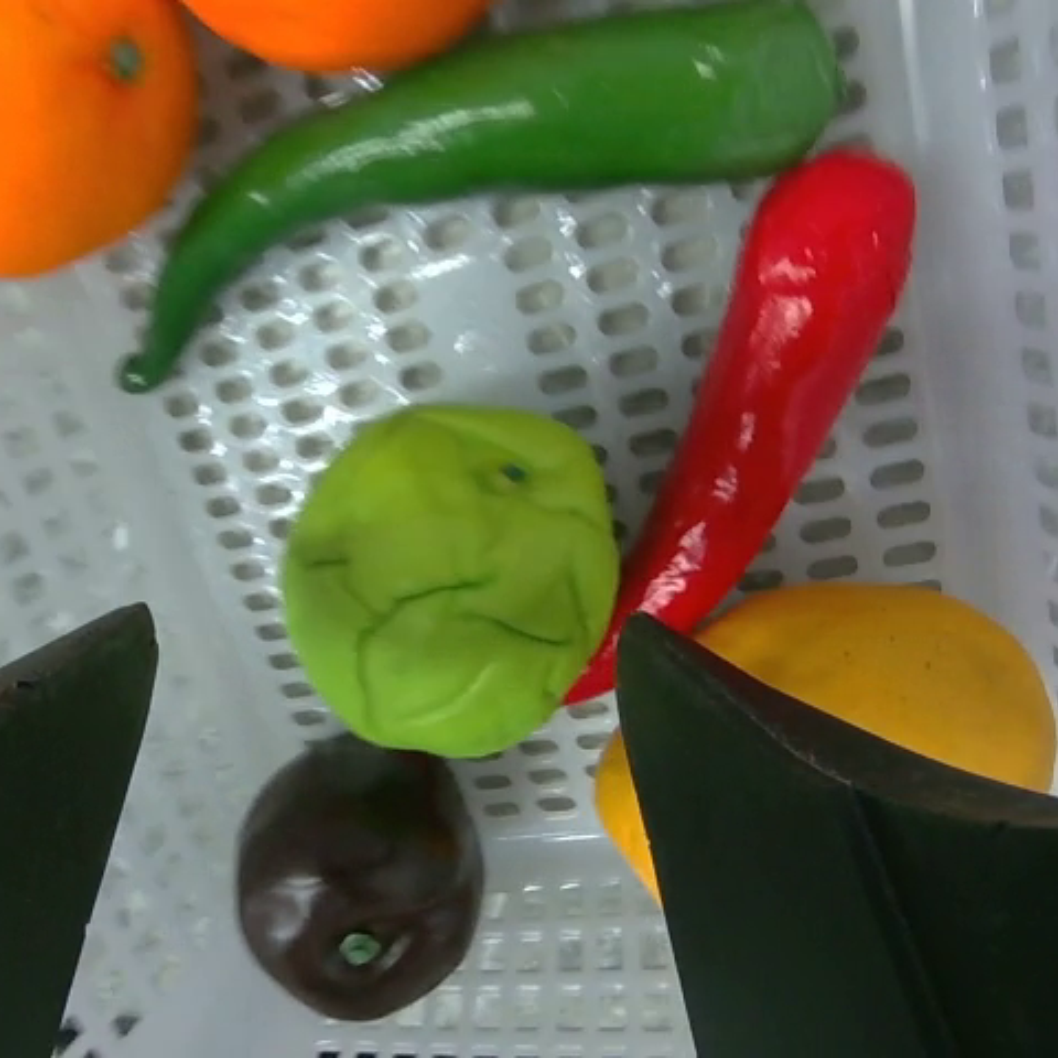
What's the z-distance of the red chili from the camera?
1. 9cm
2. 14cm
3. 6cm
2
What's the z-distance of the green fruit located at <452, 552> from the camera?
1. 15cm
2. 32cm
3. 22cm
1
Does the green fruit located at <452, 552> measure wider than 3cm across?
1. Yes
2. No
1
